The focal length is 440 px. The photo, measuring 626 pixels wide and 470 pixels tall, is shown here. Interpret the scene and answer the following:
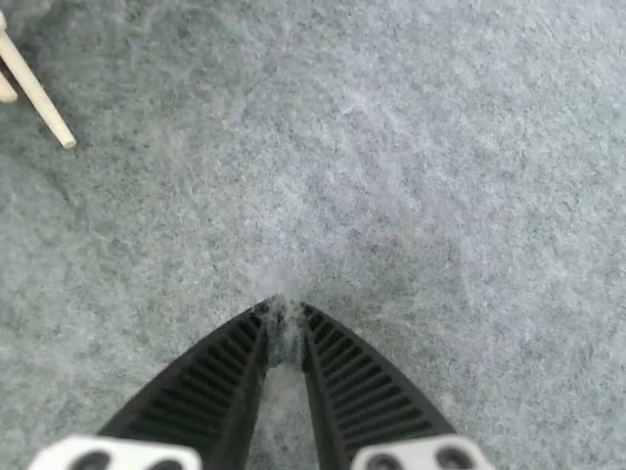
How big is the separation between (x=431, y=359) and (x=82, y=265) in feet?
0.44

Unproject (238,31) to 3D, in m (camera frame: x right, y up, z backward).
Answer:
(-0.036, 0.088, -0.192)

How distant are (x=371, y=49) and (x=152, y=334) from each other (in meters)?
0.16

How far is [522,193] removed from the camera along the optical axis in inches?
8.99

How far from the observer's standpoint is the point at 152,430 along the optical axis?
8.1 centimetres

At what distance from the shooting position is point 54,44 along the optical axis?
0.16 metres

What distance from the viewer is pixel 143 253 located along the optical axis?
15.2 cm

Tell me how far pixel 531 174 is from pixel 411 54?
0.09 m

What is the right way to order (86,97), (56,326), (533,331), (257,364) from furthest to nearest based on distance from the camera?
1. (533,331)
2. (86,97)
3. (56,326)
4. (257,364)

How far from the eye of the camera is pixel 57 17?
6.47 inches

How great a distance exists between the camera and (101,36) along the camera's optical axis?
0.17 meters

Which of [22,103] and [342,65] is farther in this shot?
[342,65]

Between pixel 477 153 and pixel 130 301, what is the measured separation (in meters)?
0.17

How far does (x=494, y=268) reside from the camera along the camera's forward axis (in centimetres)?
20.7

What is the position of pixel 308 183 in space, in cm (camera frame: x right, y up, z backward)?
(-0.5, 2.2, -18.4)

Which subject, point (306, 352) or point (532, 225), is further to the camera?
point (532, 225)

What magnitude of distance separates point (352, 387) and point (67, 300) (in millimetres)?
97

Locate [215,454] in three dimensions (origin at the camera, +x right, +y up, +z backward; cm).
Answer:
(-1.9, -3.9, -7.9)

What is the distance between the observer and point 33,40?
0.520ft

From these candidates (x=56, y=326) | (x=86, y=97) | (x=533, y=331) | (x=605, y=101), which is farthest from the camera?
(x=605, y=101)

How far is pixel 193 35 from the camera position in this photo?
183 millimetres

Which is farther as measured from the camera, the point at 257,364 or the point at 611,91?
the point at 611,91

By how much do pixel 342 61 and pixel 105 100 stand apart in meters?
0.11
